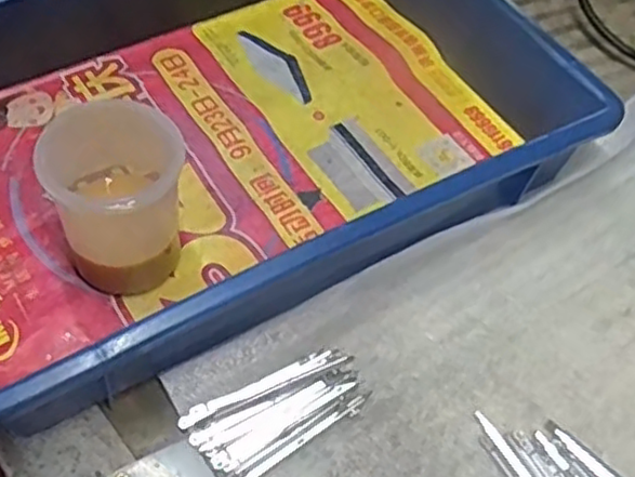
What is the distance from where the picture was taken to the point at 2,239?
0.445 metres

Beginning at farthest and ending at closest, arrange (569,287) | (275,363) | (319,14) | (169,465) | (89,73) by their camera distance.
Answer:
1. (319,14)
2. (89,73)
3. (569,287)
4. (275,363)
5. (169,465)

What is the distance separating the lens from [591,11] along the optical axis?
0.612m

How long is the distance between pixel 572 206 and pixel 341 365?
0.715ft

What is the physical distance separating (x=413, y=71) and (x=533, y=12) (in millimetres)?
136

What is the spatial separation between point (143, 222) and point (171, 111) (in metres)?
0.158

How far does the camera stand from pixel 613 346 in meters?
0.459

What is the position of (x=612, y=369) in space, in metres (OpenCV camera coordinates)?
(0.178, 0.080, 0.449)

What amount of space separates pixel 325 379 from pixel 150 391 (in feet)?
0.327

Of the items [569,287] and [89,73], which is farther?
[89,73]

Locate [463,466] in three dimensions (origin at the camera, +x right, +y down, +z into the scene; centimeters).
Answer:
(8.1, 12.8, 40.3)

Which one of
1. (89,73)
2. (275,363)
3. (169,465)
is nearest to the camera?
(169,465)

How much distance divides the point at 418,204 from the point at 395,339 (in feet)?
0.281

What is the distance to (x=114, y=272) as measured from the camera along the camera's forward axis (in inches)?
16.78

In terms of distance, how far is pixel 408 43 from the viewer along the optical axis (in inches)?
22.84

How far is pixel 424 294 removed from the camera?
1.523ft

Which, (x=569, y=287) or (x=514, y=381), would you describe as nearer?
(x=514, y=381)

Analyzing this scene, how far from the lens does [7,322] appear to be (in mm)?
414

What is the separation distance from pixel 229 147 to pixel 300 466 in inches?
8.90

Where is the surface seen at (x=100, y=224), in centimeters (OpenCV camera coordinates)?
(-11.4, -0.7, 37.4)

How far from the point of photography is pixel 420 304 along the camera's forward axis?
460 mm

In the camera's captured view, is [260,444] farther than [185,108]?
No

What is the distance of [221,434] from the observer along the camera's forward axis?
38.6 centimetres
